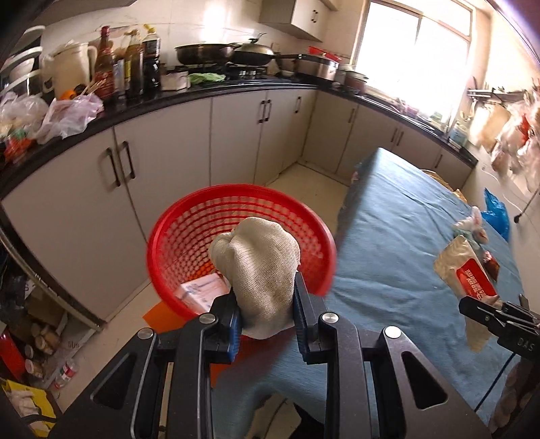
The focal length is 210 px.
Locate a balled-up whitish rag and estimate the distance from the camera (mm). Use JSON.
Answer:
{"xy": [260, 267], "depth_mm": 97}

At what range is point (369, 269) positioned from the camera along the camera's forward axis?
0.218 meters

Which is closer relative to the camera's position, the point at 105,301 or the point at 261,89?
the point at 105,301

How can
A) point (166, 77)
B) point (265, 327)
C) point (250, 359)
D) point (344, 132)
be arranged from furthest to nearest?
point (344, 132), point (166, 77), point (250, 359), point (265, 327)

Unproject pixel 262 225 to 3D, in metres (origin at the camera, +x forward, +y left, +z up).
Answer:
(0.110, 0.003, -0.001)

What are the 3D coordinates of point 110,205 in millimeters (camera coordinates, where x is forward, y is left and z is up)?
(503, 488, 58)

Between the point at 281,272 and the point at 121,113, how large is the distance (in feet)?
1.912

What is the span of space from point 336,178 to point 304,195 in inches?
17.70

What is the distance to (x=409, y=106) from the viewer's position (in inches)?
54.11

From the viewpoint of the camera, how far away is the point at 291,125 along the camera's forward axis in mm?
1335

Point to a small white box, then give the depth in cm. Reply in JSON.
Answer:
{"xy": [203, 292], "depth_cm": 21.6}

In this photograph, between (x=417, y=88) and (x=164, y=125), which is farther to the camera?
(x=417, y=88)

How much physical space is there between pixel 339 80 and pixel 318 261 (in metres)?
2.007

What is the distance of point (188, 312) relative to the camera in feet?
0.494

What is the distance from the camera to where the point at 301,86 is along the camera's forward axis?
3.759 feet

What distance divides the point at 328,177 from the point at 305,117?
0.588 metres

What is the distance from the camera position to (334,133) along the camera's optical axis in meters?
1.533

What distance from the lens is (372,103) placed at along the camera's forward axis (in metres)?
1.231

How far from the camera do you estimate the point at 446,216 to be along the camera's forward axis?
0.365m
